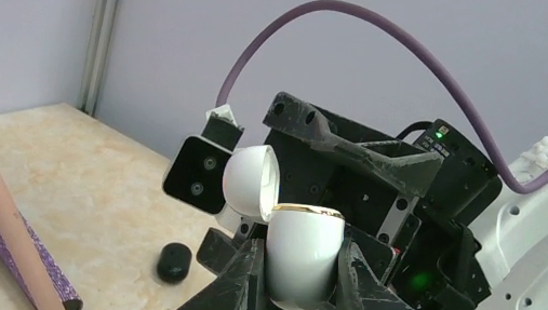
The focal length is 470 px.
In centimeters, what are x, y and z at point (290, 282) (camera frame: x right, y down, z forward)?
(0.5, 3.6, 12.8)

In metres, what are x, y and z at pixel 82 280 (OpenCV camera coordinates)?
(-0.215, 0.142, 0.526)

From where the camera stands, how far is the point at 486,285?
0.336m

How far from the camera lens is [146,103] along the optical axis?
924 millimetres

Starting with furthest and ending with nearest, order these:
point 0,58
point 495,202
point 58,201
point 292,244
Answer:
point 0,58 → point 58,201 → point 495,202 → point 292,244

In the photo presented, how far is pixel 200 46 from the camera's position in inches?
33.52

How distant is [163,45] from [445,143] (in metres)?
0.686

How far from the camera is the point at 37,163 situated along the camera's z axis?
2.315ft

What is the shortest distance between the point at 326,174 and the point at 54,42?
0.746m

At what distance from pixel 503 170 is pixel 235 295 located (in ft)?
0.850

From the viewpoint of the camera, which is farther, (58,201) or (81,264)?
(58,201)

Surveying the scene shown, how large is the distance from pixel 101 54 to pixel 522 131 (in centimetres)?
75.5

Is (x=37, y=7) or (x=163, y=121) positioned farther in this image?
(x=163, y=121)

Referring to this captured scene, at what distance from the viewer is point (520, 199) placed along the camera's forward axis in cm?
33.8

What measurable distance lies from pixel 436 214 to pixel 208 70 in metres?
0.630

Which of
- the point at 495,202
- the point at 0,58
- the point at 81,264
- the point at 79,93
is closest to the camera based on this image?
the point at 495,202

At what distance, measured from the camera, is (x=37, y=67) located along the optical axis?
832 mm

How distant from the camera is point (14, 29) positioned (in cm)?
76.1

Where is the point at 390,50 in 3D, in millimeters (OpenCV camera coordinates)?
(181, -160, 726)

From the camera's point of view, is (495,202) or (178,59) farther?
(178,59)

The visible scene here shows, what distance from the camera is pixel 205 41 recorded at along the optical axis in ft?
2.770

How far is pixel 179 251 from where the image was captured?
1.957ft

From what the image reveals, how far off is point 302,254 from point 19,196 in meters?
0.603
